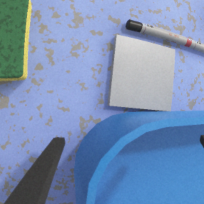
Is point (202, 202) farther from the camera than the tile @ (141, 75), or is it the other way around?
point (202, 202)

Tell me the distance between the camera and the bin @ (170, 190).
about 18.1 cm

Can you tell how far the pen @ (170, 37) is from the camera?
about 16.9 cm

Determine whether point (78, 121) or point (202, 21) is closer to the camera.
point (78, 121)

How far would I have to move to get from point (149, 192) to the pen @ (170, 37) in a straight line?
about 16.2 cm

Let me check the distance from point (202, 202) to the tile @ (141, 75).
about 19.1 cm

